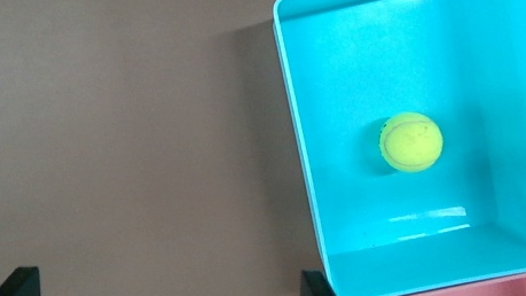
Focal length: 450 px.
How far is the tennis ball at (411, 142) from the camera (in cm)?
49.7
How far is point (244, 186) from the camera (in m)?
0.542
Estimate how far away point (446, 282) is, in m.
0.439
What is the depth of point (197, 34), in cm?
52.9
